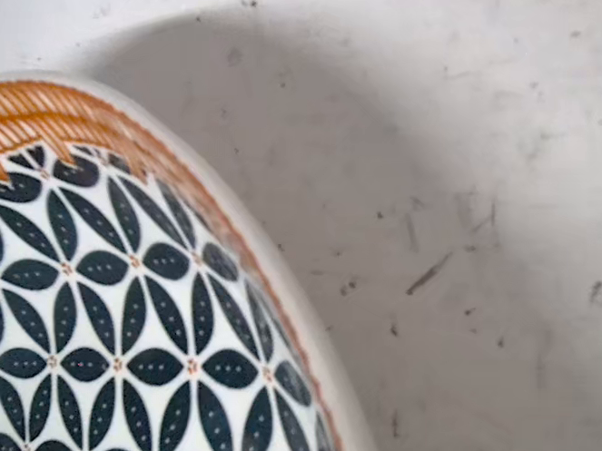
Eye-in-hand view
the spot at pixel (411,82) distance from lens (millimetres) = 116
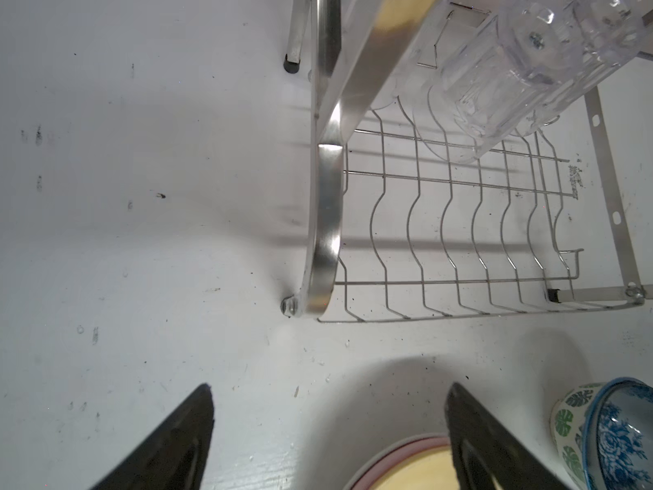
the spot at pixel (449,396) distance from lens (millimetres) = 93
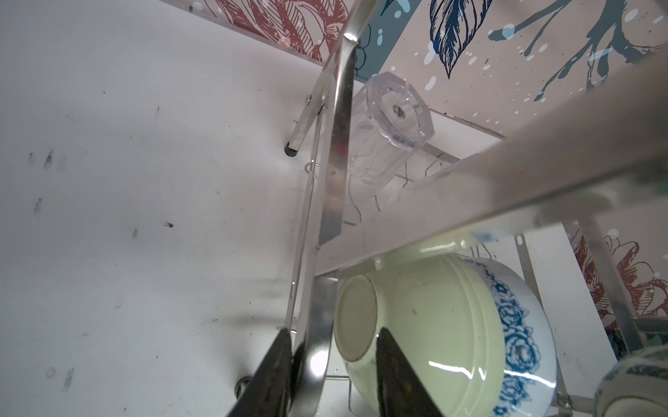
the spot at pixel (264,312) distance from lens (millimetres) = 226
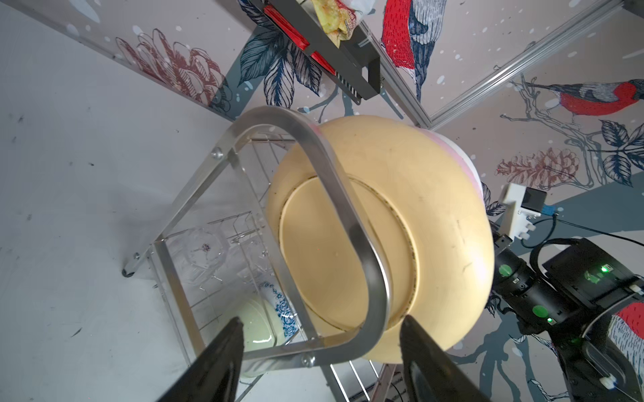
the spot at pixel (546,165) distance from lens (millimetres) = 617
